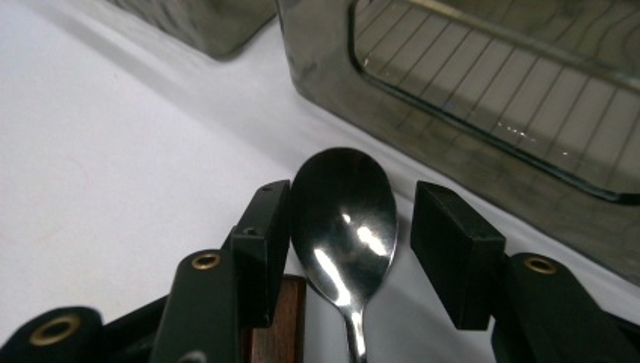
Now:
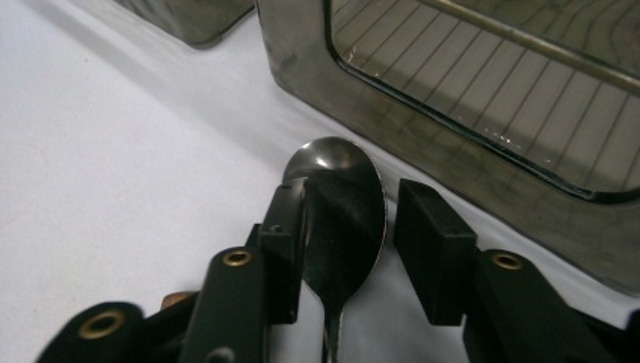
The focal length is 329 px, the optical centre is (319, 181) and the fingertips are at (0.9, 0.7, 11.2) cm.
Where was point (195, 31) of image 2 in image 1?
[217, 43]
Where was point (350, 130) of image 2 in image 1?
[371, 136]
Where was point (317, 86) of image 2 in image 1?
[338, 94]
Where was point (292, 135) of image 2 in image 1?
[314, 142]
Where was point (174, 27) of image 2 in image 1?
[197, 41]
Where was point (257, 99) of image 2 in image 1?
[279, 107]
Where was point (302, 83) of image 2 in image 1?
[323, 91]
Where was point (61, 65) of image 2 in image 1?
[93, 82]
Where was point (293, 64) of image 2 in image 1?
[313, 73]
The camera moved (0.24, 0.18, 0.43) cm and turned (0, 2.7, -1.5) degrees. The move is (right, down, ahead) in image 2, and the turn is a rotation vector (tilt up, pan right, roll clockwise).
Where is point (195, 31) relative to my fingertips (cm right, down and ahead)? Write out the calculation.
In image 1: (217, 43)
Lens distortion: small
Without the rotation = (217, 43) rotated by (0, -2.7, 1.5) degrees = (203, 38)
Disparity in x = 203 - 195 = 8 px, too small to triangulate
Depth ~ 14.4 cm
Right of the camera = (x - centre x) * depth / focal length = (195 - 319) * 14.4 / 329 = -5.4 cm
Down from the camera = (y - centre y) * depth / focal length = (31 - 181) * 14.4 / 329 = -6.6 cm
From the fingertips = (right, down, depth) - fingertips = (-5.4, -6.6, 14.4) - (0.9, 0.7, 11.2) = (-6.3, -7.3, 3.2) cm
If I closed now, would that point be between the fingertips? no
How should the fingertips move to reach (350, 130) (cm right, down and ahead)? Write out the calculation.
In image 1: (371, 136)
Lens distortion: small
Without the rotation = (371, 136) rotated by (0, -2.7, 1.5) degrees = (356, 137)
Disparity in y = 137 - 130 = 7 px, too small to triangulate
Depth ~ 12.7 cm
Right of the camera = (x - centre x) * depth / focal length = (350 - 319) * 12.7 / 329 = 1.2 cm
Down from the camera = (y - centre y) * depth / focal length = (130 - 181) * 12.7 / 329 = -2.0 cm
From the fingertips = (right, down, depth) - fingertips = (1.2, -2.0, 12.7) - (0.9, 0.7, 11.2) = (0.3, -2.7, 1.5) cm
If I closed now, would that point be between the fingertips? no
